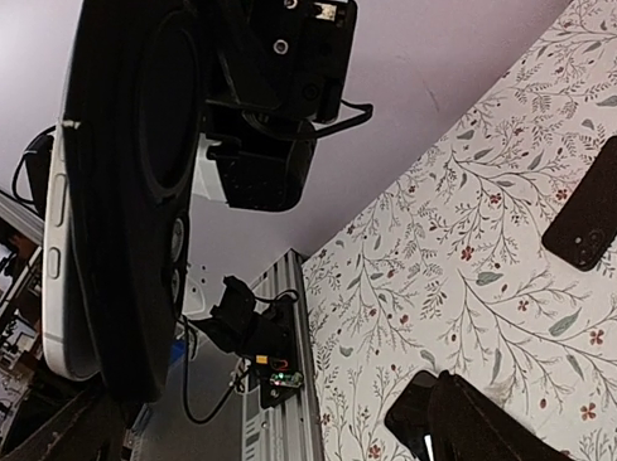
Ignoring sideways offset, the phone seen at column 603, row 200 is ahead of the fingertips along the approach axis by 225 millimetres.
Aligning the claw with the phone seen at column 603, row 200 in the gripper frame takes 315 millimetres right and 63 millimetres down.
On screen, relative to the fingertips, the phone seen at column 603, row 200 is higher.
